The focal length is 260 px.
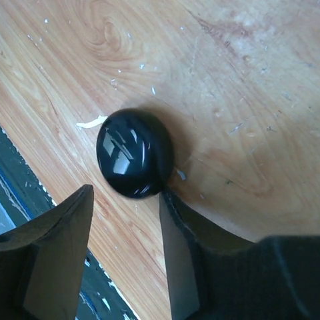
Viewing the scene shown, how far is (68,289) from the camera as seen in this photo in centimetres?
9.5

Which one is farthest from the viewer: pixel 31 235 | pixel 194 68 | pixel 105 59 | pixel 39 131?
pixel 39 131

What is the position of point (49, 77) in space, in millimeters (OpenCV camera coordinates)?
(-80, -60, 181)

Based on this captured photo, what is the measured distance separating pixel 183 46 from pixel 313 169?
74mm

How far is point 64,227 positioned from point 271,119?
3.50 inches

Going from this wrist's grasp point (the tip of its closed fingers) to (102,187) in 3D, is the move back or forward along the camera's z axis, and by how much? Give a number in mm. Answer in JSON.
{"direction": "forward", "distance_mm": 39}

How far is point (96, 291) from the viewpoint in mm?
249

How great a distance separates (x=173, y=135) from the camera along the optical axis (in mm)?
136

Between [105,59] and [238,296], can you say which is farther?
[105,59]

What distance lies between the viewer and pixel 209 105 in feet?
0.39

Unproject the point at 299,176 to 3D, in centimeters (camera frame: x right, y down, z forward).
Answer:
(5.5, 0.6, 10.8)

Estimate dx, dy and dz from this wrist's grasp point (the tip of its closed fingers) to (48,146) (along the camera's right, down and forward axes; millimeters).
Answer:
(-74, -30, 64)

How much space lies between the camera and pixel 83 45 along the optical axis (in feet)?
0.50

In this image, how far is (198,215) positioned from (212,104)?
0.163 ft

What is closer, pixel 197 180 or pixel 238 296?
pixel 238 296

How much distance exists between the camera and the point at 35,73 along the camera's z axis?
18.9 cm

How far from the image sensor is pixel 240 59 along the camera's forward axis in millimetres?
105

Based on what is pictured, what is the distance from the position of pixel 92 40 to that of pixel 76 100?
4.2 centimetres

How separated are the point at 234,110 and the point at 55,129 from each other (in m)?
0.14

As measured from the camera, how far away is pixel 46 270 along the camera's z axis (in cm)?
7.2

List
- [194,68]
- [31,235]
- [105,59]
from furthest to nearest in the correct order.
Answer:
1. [105,59]
2. [194,68]
3. [31,235]

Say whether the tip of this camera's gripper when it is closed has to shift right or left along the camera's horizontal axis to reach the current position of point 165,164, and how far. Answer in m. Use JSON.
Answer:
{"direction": "right", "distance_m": 0.022}

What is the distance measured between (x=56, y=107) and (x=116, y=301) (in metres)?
0.18

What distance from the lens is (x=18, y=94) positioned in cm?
21.5

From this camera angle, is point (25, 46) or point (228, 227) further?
point (25, 46)

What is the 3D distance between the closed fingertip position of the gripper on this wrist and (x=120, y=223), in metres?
0.05

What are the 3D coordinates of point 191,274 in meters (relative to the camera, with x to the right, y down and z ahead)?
(0.008, 0.030, 0.069)
